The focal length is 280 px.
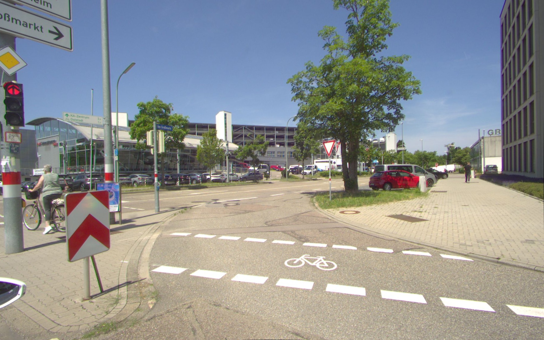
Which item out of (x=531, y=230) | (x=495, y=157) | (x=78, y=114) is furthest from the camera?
(x=495, y=157)

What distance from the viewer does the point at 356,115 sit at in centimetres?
1305

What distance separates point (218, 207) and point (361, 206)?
6203 mm

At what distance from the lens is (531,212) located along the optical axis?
30.1 feet

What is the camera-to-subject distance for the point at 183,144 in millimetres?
26963

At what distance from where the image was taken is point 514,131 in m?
34.2

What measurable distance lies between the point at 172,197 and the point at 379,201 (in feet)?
41.3

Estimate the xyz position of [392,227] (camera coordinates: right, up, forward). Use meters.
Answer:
(3.40, -1.43, 7.88)

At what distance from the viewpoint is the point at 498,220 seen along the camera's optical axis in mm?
8172

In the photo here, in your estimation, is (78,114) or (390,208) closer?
(78,114)

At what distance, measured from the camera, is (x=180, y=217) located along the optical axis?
981 centimetres

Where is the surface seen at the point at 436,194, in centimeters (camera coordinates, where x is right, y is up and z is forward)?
(940, -108, 1592)

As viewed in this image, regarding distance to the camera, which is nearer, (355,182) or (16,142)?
(355,182)

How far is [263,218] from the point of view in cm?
965

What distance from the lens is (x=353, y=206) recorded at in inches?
478

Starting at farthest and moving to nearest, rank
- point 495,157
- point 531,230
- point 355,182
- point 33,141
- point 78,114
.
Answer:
point 33,141, point 495,157, point 355,182, point 78,114, point 531,230

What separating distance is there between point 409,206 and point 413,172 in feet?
41.0

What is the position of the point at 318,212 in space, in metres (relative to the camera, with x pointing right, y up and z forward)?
(1.81, -1.43, 11.00)

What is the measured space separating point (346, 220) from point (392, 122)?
9737mm

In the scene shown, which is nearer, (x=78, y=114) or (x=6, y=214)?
(x=78, y=114)

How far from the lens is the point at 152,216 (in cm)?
996

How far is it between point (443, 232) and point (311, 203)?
7670mm

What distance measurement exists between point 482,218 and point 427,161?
233ft
